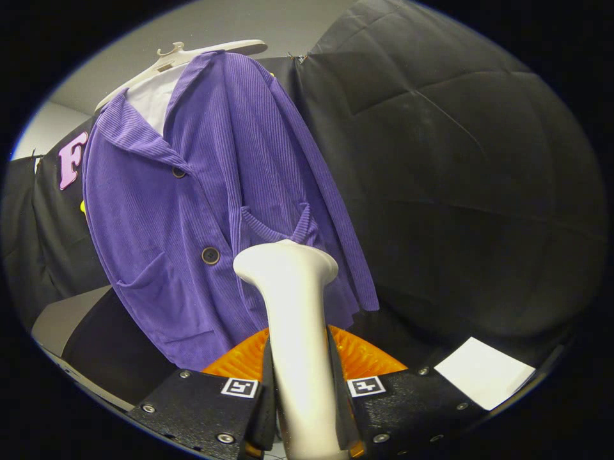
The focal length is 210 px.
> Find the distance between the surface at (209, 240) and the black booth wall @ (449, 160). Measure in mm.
Around 571 millimetres, point to point.
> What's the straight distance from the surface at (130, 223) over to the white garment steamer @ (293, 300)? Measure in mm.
roughly 271 millimetres
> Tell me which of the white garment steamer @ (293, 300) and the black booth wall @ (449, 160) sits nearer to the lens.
The white garment steamer sits closer.
